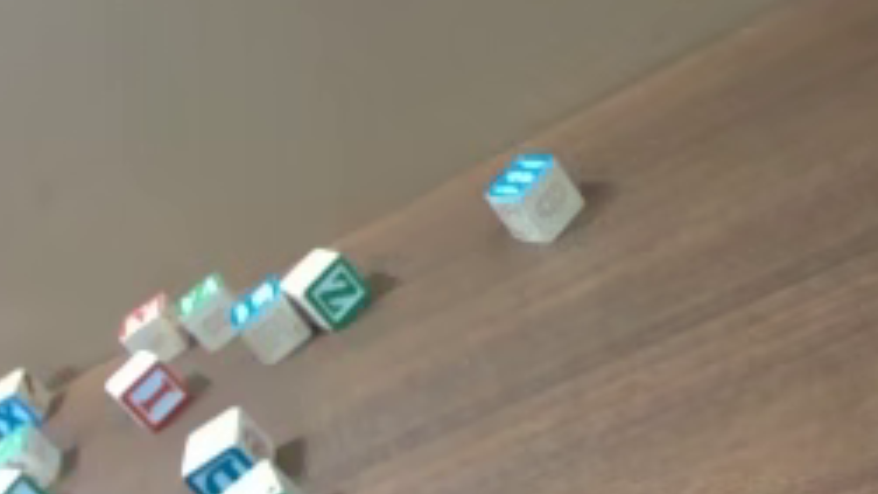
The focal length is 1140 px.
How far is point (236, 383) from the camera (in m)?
0.608
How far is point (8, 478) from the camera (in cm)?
60.3
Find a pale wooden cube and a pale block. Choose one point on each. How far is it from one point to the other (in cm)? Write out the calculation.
Pale wooden cube: at (225, 446), depth ≈ 49.4 cm
Pale block: at (327, 285), depth ≈ 59.6 cm
Gap in the image plane ≈ 6.0 cm
Depth gap = 59.6 - 49.4 = 10.2 cm
Total distance = sqrt(gap in the image plane^2 + depth gap^2) = sqrt(6.0^2 + 10.2^2) = 11.8 cm
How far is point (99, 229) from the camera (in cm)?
71.4
